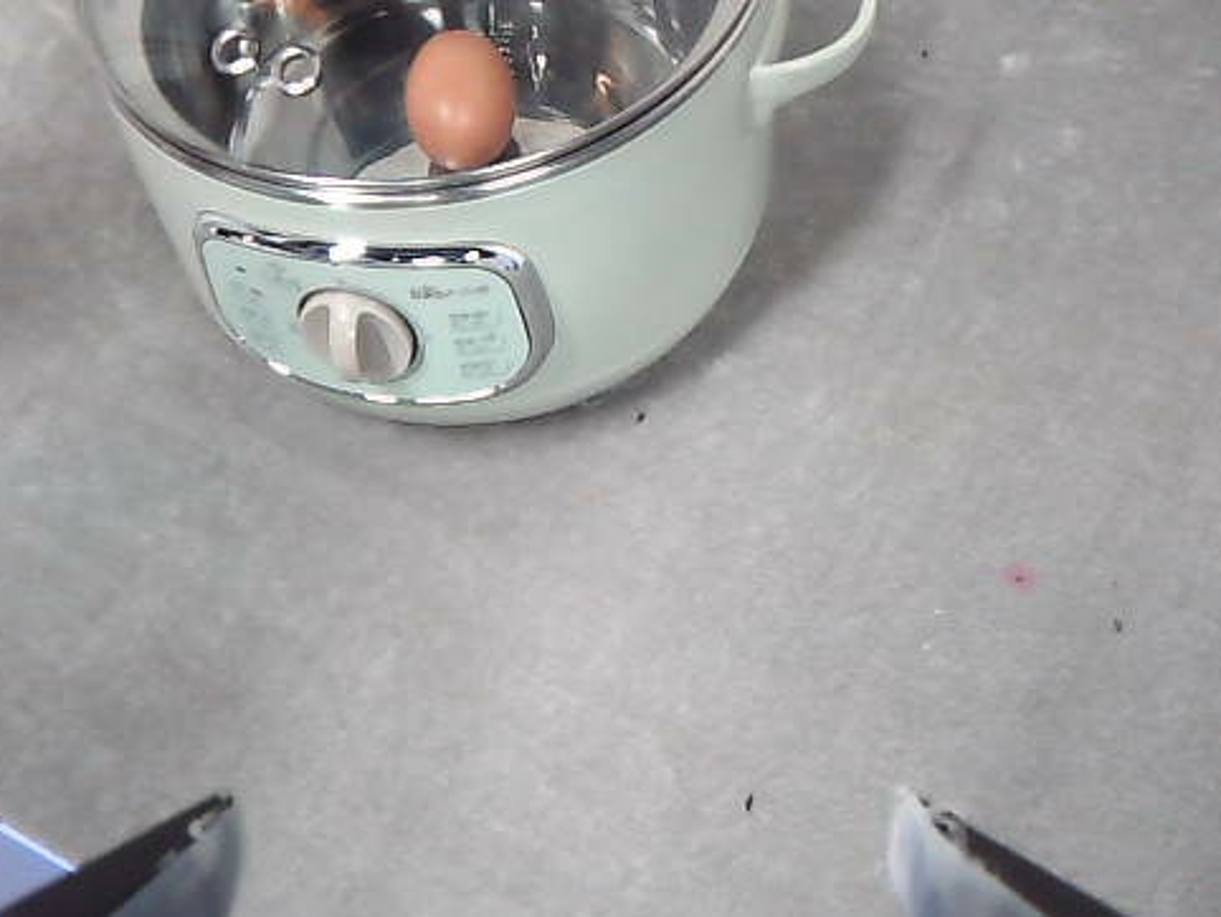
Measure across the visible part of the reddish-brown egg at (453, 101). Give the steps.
Real size ~ 4.1 cm
Edges: (406, 101), (515, 101)
Apparent size = 515 - 406 = 109 px
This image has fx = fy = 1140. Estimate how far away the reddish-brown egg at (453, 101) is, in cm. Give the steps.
Depth = focal length * real size / apparent size = 1140 * 4.1 / 109 = 42.9 cm
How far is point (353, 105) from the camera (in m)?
0.482
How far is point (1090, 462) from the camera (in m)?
0.439
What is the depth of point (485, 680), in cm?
42.0
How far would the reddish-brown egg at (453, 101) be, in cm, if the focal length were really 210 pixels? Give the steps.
Depth = focal length * real size / apparent size = 210 * 4.1 / 109 = 7.9 cm
